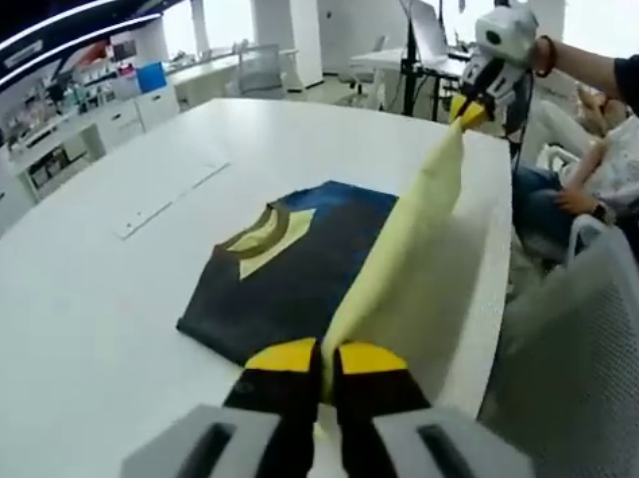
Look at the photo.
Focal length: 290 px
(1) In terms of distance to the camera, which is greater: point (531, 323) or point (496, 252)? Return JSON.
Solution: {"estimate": "point (496, 252)"}
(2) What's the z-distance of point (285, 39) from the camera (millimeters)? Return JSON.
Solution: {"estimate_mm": 3569}
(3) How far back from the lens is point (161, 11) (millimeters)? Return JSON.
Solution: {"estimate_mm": 4393}
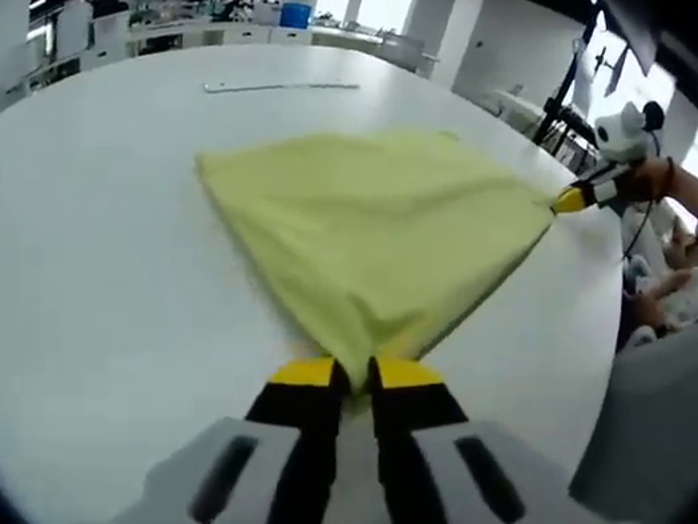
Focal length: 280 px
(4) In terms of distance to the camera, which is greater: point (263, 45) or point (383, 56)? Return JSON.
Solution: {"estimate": "point (383, 56)"}
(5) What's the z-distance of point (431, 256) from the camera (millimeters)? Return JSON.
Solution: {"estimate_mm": 180}
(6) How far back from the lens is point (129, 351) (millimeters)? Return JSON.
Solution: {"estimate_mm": 101}
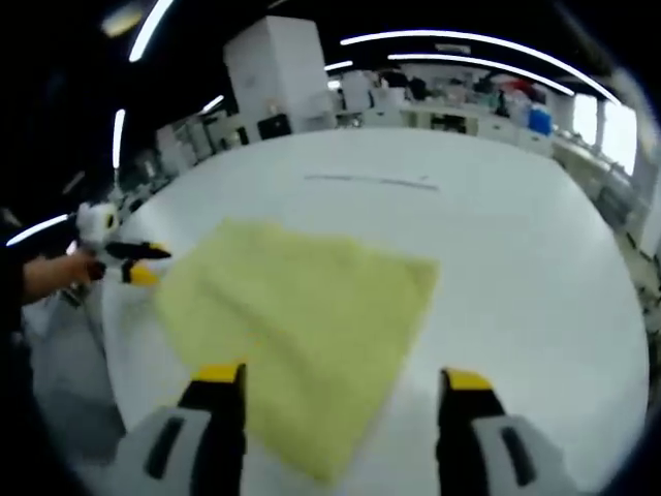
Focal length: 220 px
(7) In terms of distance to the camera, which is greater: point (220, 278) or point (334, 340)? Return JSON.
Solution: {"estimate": "point (220, 278)"}
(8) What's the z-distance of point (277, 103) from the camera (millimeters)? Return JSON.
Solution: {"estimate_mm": 2053}
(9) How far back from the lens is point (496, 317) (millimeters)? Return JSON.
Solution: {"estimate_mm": 154}
